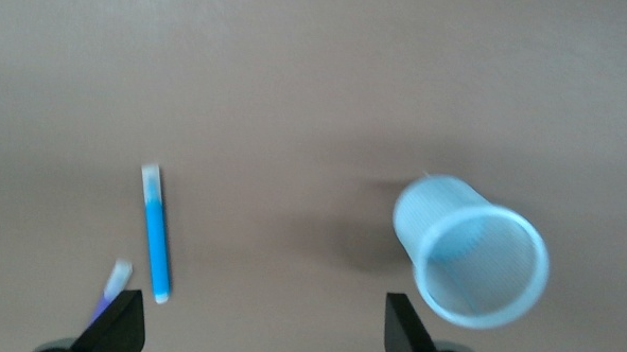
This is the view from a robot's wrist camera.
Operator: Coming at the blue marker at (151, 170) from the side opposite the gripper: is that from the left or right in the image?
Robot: left
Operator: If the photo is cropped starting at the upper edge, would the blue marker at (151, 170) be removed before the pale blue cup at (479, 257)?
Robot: yes
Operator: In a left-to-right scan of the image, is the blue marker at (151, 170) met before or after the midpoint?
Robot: before
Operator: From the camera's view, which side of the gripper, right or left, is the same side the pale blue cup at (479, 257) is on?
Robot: right
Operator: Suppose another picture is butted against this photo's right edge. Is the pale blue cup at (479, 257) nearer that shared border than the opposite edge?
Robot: yes
